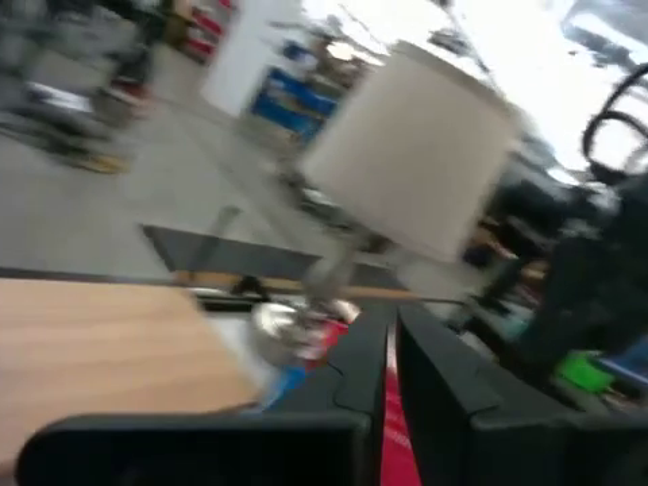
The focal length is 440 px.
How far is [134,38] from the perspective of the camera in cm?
302.9

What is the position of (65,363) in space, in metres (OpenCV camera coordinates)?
(-0.228, 0.107, 0.398)

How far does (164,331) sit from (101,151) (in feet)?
9.450

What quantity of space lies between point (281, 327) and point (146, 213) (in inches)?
87.84

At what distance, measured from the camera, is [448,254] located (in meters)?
0.555

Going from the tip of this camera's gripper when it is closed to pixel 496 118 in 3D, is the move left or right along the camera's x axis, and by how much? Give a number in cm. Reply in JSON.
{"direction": "right", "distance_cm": 18.3}

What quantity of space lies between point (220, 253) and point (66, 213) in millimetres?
868

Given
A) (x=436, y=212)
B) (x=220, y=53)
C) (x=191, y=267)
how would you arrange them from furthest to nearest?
(x=220, y=53), (x=191, y=267), (x=436, y=212)

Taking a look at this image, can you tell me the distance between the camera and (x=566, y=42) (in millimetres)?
2965

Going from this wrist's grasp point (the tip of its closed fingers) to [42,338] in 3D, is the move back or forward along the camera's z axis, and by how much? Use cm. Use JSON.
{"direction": "forward", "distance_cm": 29.8}

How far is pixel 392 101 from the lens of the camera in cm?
51.7

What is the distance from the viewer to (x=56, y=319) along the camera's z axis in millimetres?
434

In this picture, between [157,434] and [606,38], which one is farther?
[606,38]

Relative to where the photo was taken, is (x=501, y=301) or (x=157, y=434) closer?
(x=157, y=434)

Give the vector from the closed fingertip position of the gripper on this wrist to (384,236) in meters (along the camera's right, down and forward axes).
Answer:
(0.055, -0.027, 0.412)

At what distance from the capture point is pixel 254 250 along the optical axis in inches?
122.65

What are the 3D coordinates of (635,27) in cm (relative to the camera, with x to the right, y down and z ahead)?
(200.5, -138.9, 267.6)

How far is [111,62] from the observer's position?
309.2cm

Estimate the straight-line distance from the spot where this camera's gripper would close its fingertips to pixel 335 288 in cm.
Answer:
54.0

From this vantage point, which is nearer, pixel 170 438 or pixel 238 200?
pixel 170 438

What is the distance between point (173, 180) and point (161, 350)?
3020 millimetres

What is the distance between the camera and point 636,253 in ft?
0.898

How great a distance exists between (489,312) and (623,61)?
2681 mm

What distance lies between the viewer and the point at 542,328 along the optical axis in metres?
0.294

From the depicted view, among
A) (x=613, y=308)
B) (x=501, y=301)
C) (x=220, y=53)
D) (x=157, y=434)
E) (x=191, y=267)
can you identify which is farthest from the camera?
(x=220, y=53)

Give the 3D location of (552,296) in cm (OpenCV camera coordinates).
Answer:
(16.2, 3.8, 29.8)

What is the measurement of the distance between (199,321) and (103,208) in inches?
84.97
